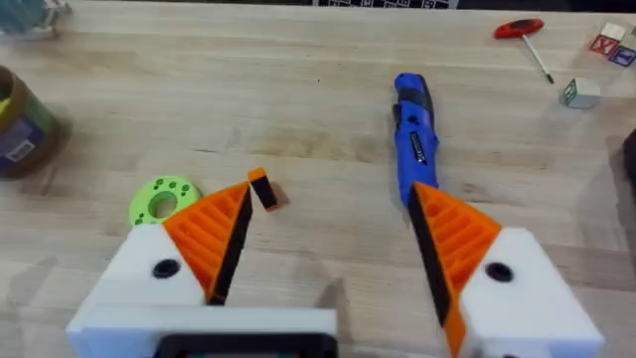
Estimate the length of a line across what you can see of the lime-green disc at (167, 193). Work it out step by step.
Actual span ≈ 8.6 cm
Edge pixels: (129, 216), (189, 181)
Apparent span = sqrt((189 - 129)^2 + (216 - 181)^2) = 69 px
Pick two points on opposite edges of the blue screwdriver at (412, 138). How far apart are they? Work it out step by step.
Actual span ≈ 5.3 cm
Edge pixels: (394, 140), (436, 136)
Apparent span = sqrt((436 - 394)^2 + (140 - 136)^2) = 42 px
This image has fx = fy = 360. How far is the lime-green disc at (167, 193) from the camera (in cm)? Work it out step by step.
Distance = focal length * actual span / apparent span = 360 * 8.6 / 69 = 44.9 cm
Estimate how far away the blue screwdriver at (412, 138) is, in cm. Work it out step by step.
Distance = focal length * actual span / apparent span = 360 * 5.3 / 42 = 45.4 cm
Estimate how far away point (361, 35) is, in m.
0.611
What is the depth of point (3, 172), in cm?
50.6
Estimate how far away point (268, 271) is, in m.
0.438
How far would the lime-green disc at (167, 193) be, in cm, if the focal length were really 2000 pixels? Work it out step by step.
Distance = focal length * actual span / apparent span = 2000 * 8.6 / 69 = 249.3 cm
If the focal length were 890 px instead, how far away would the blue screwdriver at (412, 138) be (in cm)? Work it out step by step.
Distance = focal length * actual span / apparent span = 890 * 5.3 / 42 = 112.3 cm
